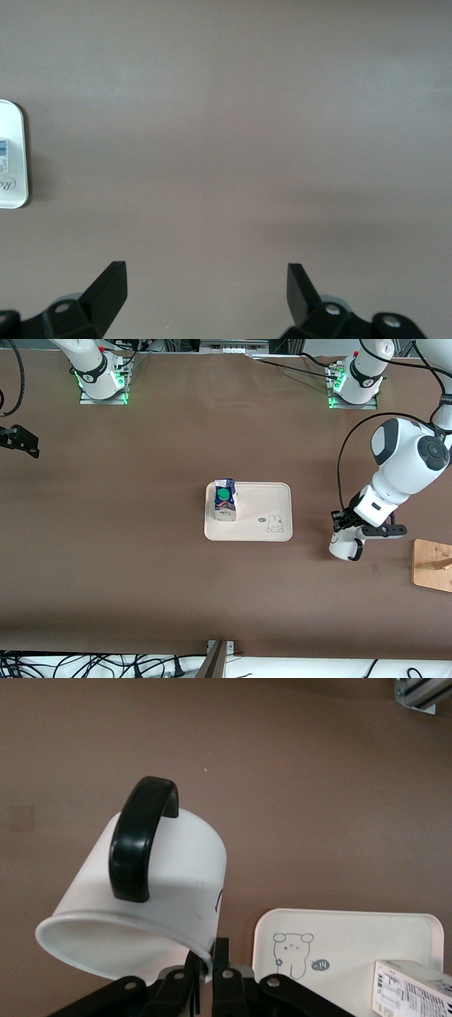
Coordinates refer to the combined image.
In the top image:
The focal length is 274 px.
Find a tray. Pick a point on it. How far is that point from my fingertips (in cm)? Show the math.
Where the fingertips would meet: at (209, 270), depth ≈ 16.4 cm
Tray: at (15, 162), depth ≈ 54.5 cm
Forward = object depth − fingertip depth = 54.5 − 16.4 = 38.1 cm
Right of the fingertips ≈ -41.6 cm
Down from the fingertips ≈ -7.7 cm
Total distance = √(forward² + right² + down²) = √(38.1² + (-41.6)² + (-7.7)²) = 56.9 cm
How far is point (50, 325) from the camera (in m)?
0.096
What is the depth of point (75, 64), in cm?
52.1
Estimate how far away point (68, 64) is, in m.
0.521
